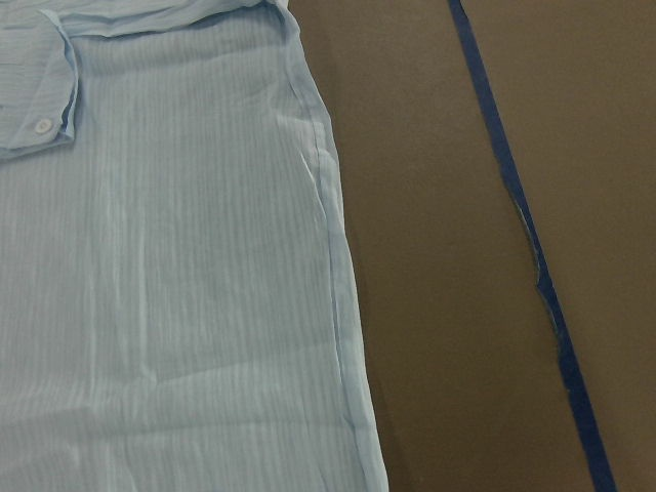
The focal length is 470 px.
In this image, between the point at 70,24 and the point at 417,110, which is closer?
the point at 417,110

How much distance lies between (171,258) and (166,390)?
7.9 cm

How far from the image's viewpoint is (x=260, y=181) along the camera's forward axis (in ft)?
0.99

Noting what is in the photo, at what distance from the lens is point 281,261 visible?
0.935ft

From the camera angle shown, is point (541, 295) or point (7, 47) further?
point (7, 47)

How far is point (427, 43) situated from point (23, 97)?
29.6cm

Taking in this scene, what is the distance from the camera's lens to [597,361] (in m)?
0.24

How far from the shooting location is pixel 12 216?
32.5cm

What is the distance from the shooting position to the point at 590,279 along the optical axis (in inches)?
10.11

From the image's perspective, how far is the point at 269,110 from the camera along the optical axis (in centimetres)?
31.7

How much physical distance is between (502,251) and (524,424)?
0.09 metres

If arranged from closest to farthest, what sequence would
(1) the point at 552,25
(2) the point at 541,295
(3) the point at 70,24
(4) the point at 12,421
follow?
1. (2) the point at 541,295
2. (4) the point at 12,421
3. (1) the point at 552,25
4. (3) the point at 70,24

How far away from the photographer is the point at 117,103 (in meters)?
0.34

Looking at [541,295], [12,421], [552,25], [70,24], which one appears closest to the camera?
[541,295]

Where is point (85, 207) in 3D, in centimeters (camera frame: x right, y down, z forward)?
(-16.4, -2.5, 31.8)

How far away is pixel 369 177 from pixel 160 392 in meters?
0.18

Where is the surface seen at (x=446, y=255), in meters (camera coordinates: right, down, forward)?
(0.067, 0.006, 0.273)

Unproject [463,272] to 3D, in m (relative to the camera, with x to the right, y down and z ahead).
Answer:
(0.076, 0.016, 0.268)

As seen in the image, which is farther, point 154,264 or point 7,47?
point 7,47

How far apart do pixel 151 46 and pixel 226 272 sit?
0.19 meters

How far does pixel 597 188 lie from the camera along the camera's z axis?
0.887ft

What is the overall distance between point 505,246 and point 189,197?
198 mm

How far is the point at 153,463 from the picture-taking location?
0.26 m
